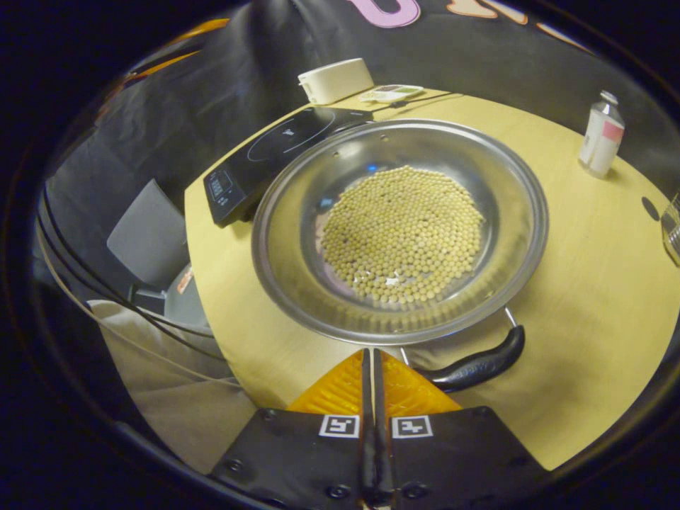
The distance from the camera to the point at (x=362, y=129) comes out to 232mm.
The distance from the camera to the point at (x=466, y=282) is 173mm.
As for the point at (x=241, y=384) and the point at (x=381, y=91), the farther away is the point at (x=381, y=91).
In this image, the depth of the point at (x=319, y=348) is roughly 208mm.
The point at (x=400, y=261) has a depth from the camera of 209mm.
